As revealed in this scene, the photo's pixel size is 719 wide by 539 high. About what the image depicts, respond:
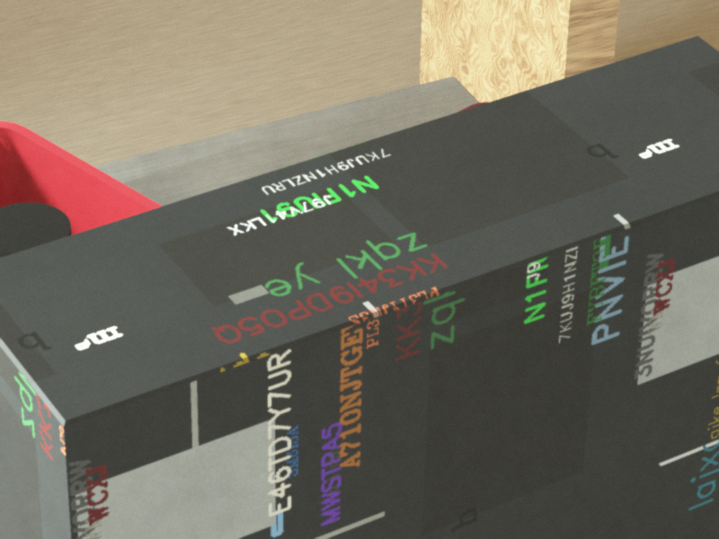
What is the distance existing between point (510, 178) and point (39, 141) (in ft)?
1.617

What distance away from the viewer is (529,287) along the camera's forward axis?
560 mm

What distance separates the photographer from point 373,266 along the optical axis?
0.553m

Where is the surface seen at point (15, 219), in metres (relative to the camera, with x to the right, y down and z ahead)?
(-0.115, -0.017, 0.863)

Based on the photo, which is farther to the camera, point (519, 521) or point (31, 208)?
point (31, 208)

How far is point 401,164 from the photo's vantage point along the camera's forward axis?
0.584 meters

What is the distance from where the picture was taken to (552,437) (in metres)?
0.591

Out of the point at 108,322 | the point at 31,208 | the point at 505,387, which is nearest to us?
the point at 108,322

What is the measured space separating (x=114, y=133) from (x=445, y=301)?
2.184 m

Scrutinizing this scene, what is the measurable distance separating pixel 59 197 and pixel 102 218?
0.083 ft

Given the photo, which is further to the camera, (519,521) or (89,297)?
(519,521)

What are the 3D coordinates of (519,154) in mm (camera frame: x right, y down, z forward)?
(36, -26, 588)

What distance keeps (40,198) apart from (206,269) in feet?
1.700

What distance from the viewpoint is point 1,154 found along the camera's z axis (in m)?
1.060

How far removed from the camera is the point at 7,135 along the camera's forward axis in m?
1.054

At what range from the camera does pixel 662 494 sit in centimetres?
62.6

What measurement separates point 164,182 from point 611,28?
4.294 feet

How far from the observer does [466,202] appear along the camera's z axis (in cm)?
57.3

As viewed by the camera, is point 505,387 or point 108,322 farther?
point 505,387

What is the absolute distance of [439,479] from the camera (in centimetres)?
57.8

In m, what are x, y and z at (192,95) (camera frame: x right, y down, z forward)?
(-0.179, -0.187, 2.771)

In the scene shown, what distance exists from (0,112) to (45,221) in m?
1.902

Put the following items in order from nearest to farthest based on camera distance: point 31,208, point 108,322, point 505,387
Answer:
point 108,322 < point 505,387 < point 31,208
